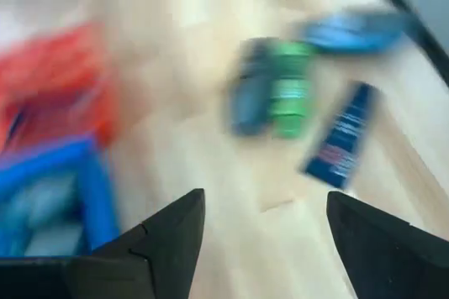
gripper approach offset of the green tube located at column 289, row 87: 8 in
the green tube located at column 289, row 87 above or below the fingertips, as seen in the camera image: above
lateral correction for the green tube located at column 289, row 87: right
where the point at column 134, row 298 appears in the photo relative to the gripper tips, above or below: below
